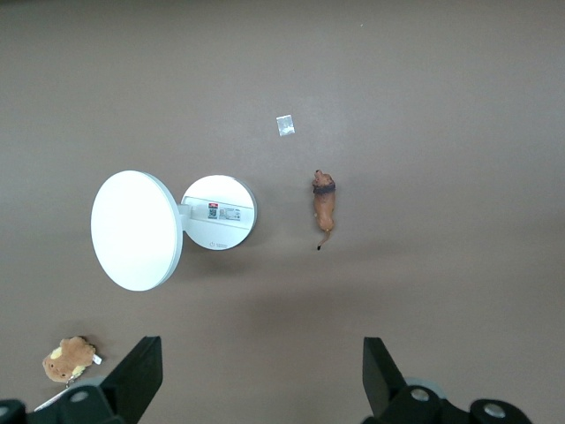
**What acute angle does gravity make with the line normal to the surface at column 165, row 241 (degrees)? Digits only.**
19

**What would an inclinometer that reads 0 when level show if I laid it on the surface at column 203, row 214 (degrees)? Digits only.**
7

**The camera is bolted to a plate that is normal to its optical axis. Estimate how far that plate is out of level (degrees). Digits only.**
6

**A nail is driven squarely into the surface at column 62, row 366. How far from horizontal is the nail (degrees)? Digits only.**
80

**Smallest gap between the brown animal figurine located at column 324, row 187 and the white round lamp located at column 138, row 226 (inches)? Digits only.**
3.6

